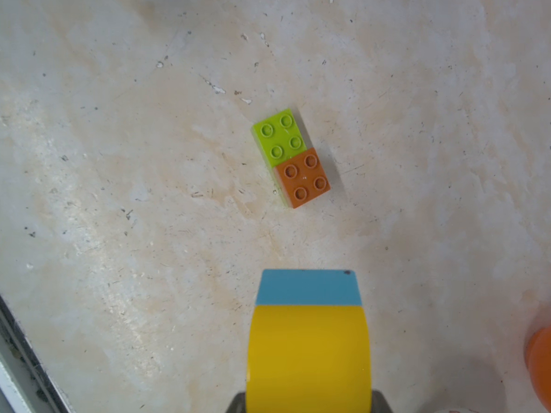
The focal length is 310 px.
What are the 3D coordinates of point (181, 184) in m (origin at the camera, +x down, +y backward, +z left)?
(-0.015, -0.248, 0.069)

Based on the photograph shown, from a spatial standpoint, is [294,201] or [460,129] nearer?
[294,201]

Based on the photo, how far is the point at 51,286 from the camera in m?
0.241

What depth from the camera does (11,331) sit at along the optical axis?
0.791ft

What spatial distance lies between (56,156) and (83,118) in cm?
3.1

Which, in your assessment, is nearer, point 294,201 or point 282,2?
point 294,201

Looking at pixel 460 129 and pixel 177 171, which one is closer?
pixel 177 171

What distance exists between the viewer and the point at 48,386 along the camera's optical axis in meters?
0.247

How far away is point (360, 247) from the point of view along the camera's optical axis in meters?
0.272

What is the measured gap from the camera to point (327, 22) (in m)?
0.254

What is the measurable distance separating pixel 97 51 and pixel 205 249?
14.9cm

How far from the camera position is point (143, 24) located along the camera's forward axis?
237mm

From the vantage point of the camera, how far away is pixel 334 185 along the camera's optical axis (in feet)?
0.870

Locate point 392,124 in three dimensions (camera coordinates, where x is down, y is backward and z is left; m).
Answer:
(-0.068, -0.269, -0.105)

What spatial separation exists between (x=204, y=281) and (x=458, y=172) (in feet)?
0.811

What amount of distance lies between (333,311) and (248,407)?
31 mm

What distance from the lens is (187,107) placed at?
24.4 cm

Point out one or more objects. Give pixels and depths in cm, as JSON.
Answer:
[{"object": "long green brick", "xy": [279, 135], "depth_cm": 23.8}, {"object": "yellow brick", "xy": [308, 350], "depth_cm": 7.8}, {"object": "blue brick", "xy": [308, 287], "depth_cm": 9.4}, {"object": "brown brick", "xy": [303, 177], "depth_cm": 22.5}, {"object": "bowl", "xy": [547, 350], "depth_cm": 27.2}]
